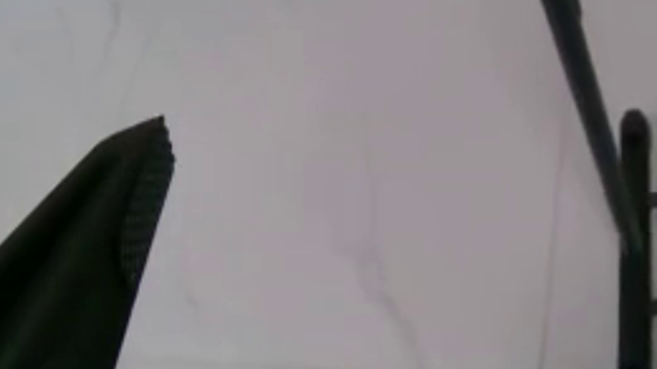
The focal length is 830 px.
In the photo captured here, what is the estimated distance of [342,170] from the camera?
1.229m

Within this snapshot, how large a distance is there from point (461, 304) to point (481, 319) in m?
0.035

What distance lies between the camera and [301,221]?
1.211 meters

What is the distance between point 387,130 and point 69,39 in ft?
2.411

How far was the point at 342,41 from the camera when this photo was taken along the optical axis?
1.356 metres

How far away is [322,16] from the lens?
1.400 metres

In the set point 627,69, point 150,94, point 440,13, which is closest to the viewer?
point 627,69

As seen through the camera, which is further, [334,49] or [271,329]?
[334,49]

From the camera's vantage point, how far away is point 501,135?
1.149 m

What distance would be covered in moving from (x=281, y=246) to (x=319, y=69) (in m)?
0.314

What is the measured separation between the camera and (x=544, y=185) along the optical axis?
42.54 inches

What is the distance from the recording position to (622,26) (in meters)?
1.155

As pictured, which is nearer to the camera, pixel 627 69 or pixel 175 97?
pixel 627 69

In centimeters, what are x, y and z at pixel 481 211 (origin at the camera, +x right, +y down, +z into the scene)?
(21.1, 3.7, 110.3)

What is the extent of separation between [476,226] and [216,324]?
15.44 inches

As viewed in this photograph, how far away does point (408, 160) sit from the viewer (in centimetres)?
119.1

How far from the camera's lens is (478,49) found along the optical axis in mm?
1238

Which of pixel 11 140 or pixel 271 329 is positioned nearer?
pixel 271 329

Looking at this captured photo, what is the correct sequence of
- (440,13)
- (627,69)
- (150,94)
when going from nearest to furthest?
(627,69), (440,13), (150,94)

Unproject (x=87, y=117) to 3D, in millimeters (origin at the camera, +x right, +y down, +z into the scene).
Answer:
(-419, -118, 1504)

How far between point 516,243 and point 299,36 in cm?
55.5

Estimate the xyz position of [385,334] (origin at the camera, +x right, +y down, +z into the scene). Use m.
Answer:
(0.078, 0.196, 1.071)

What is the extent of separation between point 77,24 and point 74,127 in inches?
10.25
